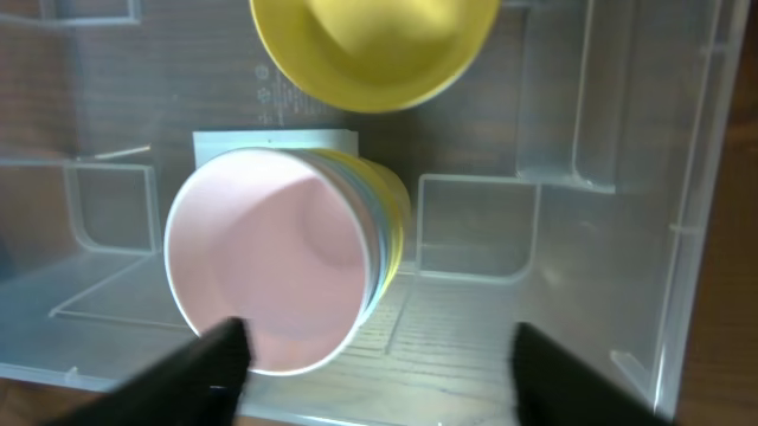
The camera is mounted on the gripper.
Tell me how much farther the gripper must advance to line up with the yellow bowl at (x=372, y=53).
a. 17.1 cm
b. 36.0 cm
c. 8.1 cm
a
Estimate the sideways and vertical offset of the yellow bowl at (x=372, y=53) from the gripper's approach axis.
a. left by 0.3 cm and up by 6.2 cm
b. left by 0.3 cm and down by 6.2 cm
a
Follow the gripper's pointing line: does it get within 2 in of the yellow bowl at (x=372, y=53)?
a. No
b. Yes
a
